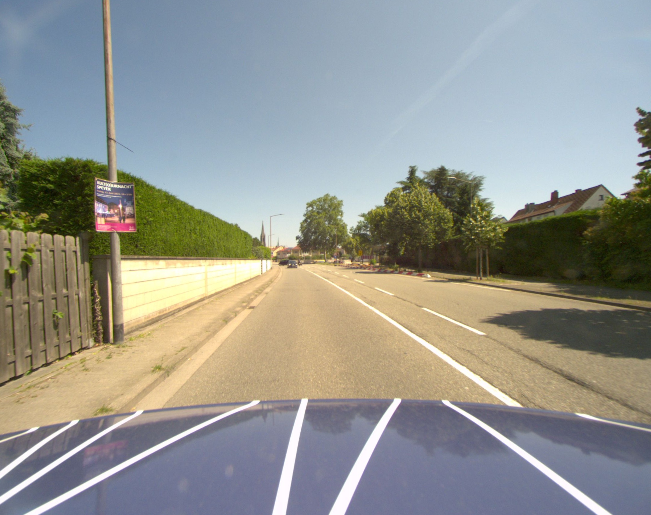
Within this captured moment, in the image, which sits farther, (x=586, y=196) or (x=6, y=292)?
(x=586, y=196)

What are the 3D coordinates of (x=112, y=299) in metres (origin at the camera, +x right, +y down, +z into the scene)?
(-3.60, 0.71, 4.33)

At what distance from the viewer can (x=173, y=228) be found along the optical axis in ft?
29.3

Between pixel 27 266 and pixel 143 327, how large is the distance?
9.18 feet

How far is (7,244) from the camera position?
332cm

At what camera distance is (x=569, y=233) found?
626 inches

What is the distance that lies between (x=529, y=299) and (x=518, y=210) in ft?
206

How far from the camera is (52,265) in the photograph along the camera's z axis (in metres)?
3.69

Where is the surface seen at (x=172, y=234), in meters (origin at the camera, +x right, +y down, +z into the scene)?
(-5.18, -0.76, 8.85)

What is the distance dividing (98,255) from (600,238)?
20355 millimetres

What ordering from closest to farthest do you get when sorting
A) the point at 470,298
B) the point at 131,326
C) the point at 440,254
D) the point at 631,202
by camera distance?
1. the point at 131,326
2. the point at 470,298
3. the point at 631,202
4. the point at 440,254

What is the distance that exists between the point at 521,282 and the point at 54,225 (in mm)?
17356

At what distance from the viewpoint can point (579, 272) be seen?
49.9 ft

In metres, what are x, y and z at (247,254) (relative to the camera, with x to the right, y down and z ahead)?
(-6.50, -0.19, 21.97)

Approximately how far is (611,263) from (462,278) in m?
6.25

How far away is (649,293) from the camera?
9789mm

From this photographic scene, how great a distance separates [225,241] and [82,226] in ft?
32.8

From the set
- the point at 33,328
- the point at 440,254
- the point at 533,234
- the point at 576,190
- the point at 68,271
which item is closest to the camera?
the point at 33,328

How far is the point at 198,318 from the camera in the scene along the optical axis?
24.0 feet

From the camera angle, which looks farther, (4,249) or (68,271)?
(68,271)

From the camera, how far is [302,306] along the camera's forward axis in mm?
8896

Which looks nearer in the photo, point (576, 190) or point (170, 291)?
point (170, 291)

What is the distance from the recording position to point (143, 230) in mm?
7213
